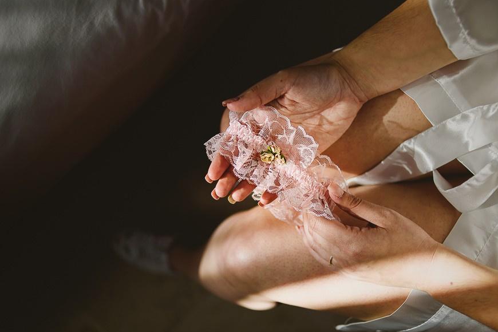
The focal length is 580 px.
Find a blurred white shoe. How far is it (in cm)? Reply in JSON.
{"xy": [145, 250], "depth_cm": 142.8}
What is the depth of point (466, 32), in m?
0.972
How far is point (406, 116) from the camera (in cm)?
105.4
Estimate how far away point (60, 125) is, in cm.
109.4
